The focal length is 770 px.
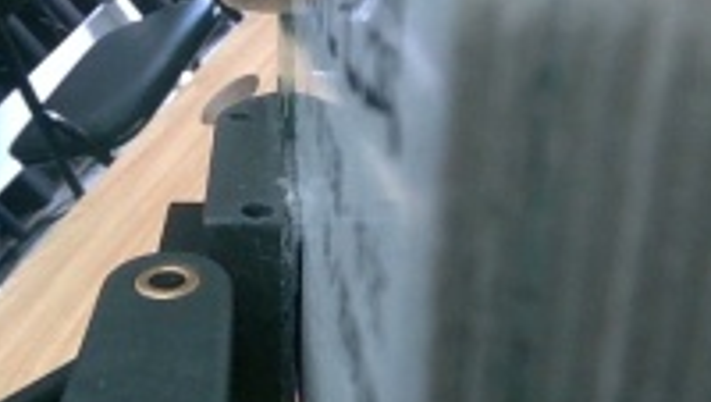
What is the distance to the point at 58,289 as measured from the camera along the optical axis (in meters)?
0.466

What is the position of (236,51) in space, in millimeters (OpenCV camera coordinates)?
(-91, -114, 577)

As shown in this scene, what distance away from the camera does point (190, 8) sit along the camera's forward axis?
4.320 feet

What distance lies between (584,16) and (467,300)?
0.019 meters

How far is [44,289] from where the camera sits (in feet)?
1.561

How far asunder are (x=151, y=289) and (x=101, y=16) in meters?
1.981

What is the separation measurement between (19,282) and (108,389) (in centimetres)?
48.7

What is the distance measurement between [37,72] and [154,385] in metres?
1.973

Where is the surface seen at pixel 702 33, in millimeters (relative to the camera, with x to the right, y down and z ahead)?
(19, -10, 45)

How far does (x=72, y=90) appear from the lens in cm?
136.2

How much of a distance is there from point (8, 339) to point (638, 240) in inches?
18.53

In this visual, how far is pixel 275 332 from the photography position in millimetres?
96

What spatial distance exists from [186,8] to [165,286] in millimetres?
1326

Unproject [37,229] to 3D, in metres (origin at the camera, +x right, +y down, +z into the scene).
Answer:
(-0.864, 0.079, 2.023)

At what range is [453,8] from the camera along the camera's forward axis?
0.147 feet

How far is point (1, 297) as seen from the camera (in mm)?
503

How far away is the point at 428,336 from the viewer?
51mm

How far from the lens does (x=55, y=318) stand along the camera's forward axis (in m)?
0.441
